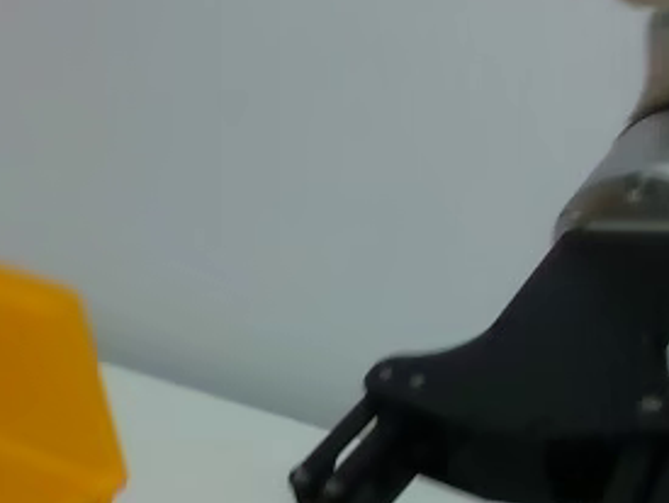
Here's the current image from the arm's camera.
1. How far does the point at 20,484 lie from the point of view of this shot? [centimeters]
That's 52.1 centimeters.
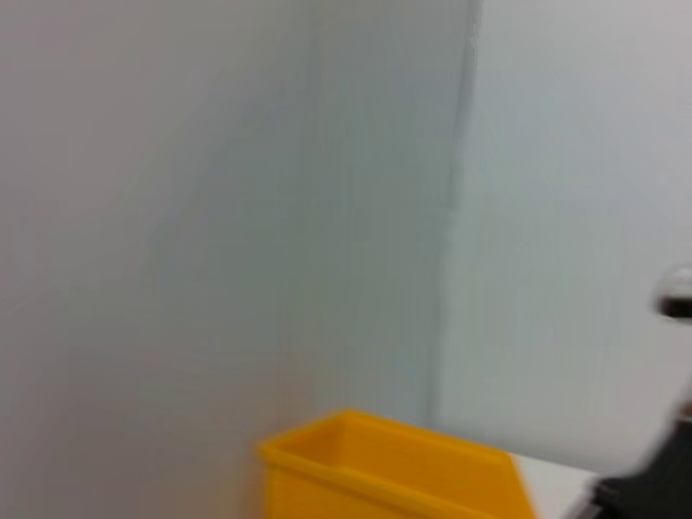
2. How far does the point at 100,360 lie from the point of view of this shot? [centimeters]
That's 44.3 centimeters.
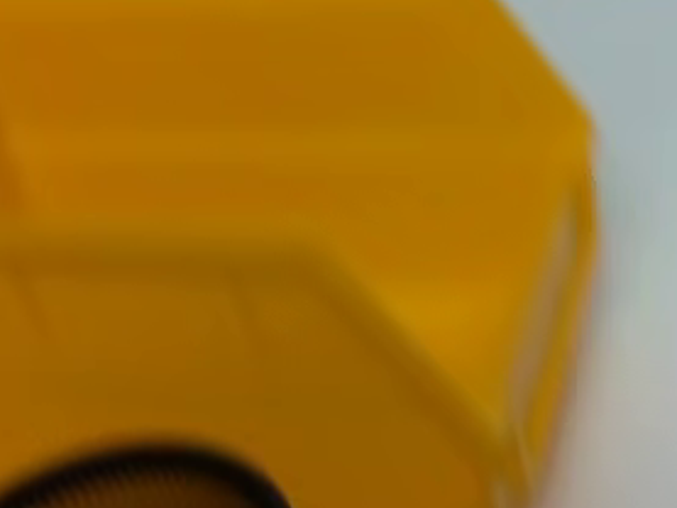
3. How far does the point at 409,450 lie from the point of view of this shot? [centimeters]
That's 38.5 centimeters.
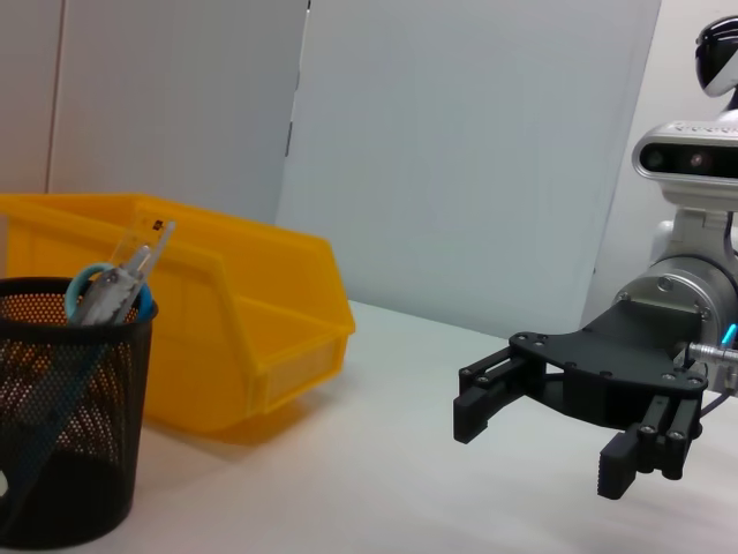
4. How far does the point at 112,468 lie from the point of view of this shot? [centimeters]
That's 32.9 centimeters.
